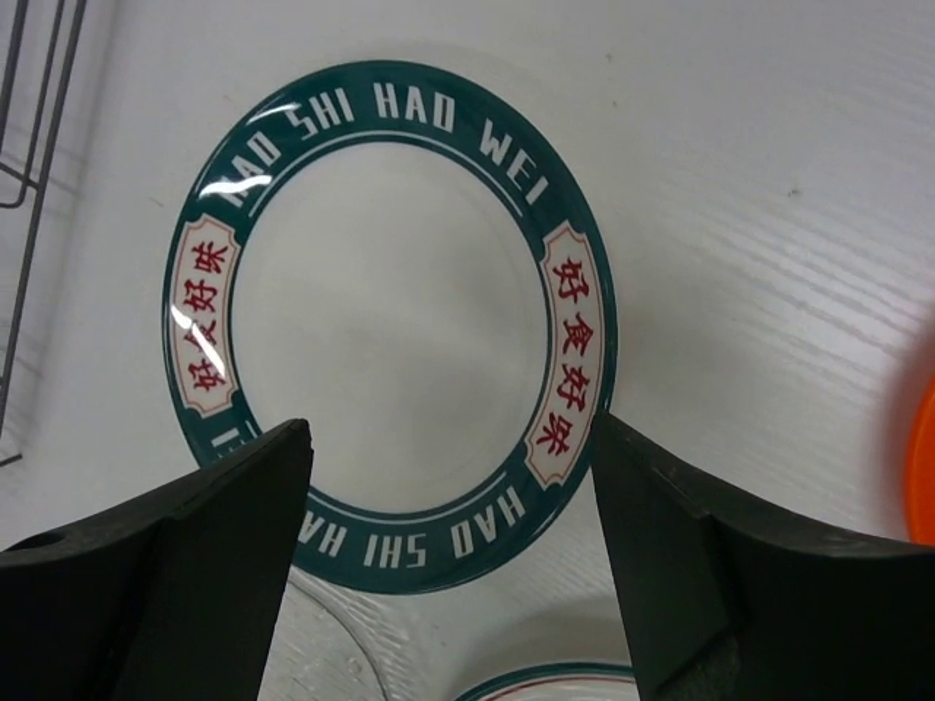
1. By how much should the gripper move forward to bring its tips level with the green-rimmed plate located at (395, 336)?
Around 3.0 inches to go.
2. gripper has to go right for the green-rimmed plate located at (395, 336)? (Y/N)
N
